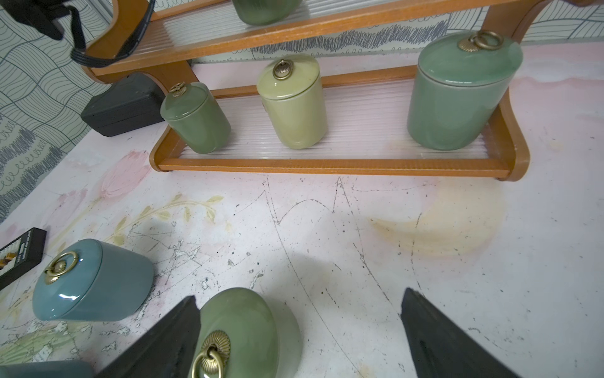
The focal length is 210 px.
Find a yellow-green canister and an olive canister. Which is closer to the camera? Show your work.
Yellow-green canister: pixel (290, 88), depth ≈ 23.5 cm
Olive canister: pixel (192, 112), depth ≈ 28.6 cm
Compare the depths: 23.5 < 28.6
Answer: yellow-green canister
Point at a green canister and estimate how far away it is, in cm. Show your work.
Location: (468, 65)
Endpoints: (417, 64), (495, 108)
Size in pixels = sqrt((495 - 417)^2 + (108 - 64)^2) = 90 px
Real size ≈ 8.2 cm
Distance = focal length * real size / size in pixels = 210 * 8.2 / 90 = 19.1 cm
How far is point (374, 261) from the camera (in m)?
0.224
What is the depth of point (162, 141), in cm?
36.0
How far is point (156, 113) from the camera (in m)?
0.452
